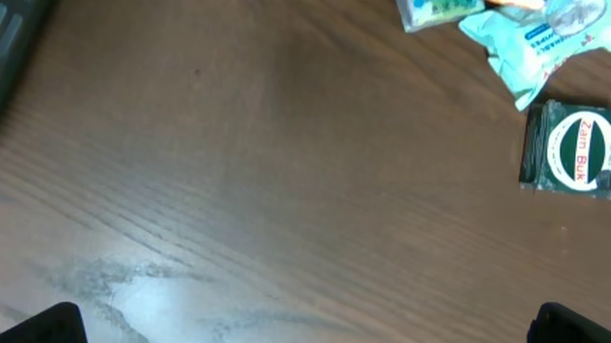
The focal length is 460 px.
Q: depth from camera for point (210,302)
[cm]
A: 31.9 cm
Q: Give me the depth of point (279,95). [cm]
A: 31.9 cm
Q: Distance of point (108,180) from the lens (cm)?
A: 30.7 cm
